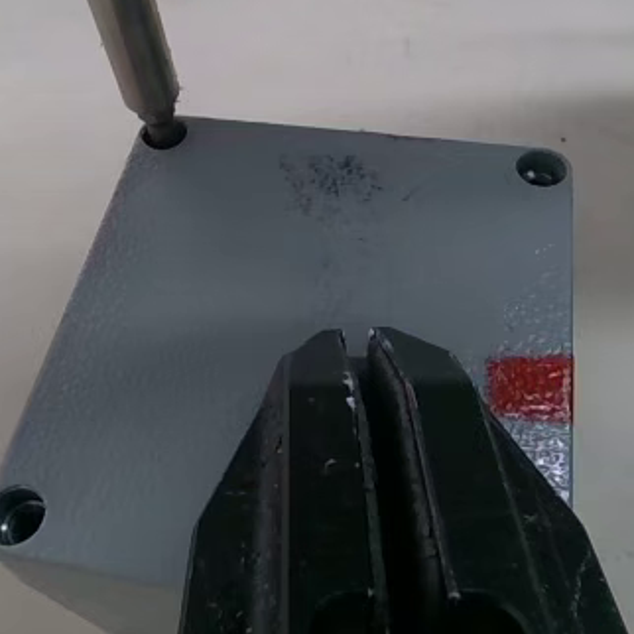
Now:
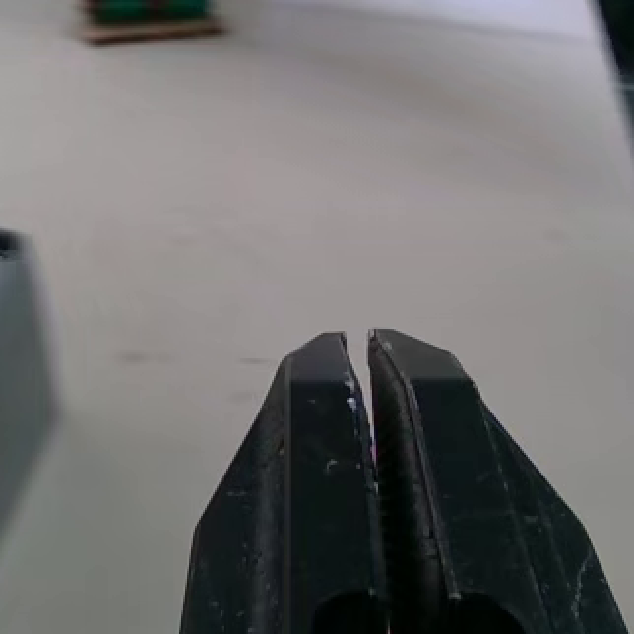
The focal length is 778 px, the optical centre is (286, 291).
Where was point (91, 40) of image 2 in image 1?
out of view
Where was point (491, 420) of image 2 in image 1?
on the gripper
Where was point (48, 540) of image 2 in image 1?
hidden
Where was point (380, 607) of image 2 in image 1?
on the gripper
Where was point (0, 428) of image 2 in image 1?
hidden
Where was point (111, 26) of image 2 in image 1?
out of view
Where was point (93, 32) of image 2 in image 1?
out of view
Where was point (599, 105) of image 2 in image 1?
out of view
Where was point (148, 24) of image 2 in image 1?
out of view
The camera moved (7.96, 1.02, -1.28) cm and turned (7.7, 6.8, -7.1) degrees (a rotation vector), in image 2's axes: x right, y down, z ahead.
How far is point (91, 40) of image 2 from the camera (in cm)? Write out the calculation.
Same point in image 1: out of view, so can't triangulate
Depth ≈ 27.9 cm
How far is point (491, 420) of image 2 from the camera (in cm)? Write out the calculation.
Same point in image 1: it moves with the camera, so can't triangulate
Depth ≈ 7.5 cm
